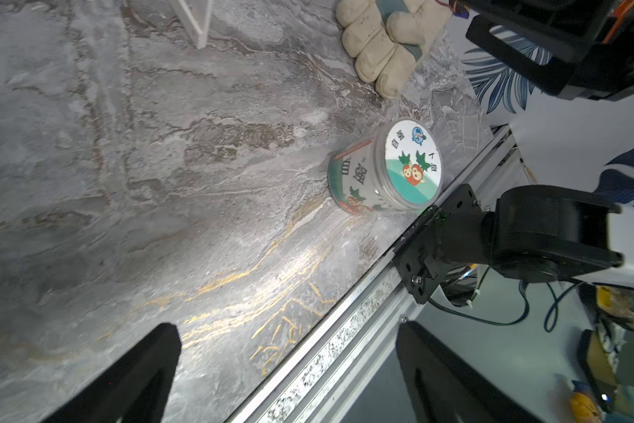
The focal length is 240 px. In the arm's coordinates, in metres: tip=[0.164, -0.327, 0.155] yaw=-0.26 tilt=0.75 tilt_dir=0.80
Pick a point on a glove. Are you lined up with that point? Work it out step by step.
Glove: at (390, 29)
Spot straight below the gripper: (225, 284)
Offset right in the image ≈ 0.213 m
Offset up in the image ≈ 0.314 m
Image right, in the arm's axes = (cos(yaw), sin(yaw)) = (cos(-0.26), sin(-0.26)) = (0.966, -0.257)
Image up, in the arm's axes = (-sin(yaw), cos(yaw)) = (0.257, 0.966)
Move = offset right × image right + offset up × image up = 0.213 × (0.966, -0.257) + 0.314 × (0.257, 0.966) = (0.286, 0.249) m
Target = tip + move = (0.164, -0.327) + (0.286, 0.249) = (0.450, -0.078) m
Length of the move = √(0.286² + 0.249²) = 0.379 m
Lined up (within 0.02 m)? 0.379 ≥ 0.02, so no
